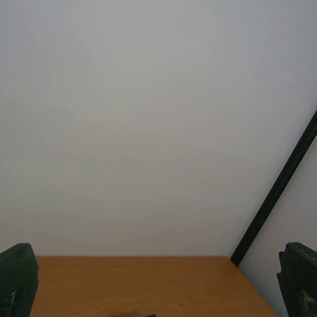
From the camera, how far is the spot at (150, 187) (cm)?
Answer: 78.0 centimeters
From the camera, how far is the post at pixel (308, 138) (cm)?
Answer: 93.8 centimeters
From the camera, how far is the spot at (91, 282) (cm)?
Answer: 69.7 centimeters
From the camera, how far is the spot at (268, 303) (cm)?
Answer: 95.8 centimeters
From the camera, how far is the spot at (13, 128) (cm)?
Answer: 55.9 centimeters
